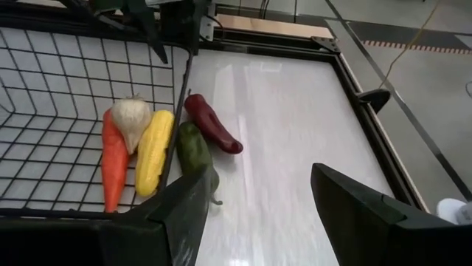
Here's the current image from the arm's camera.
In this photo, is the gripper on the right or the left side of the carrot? right
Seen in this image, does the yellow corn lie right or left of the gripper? left
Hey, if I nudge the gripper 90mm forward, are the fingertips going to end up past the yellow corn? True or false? False.
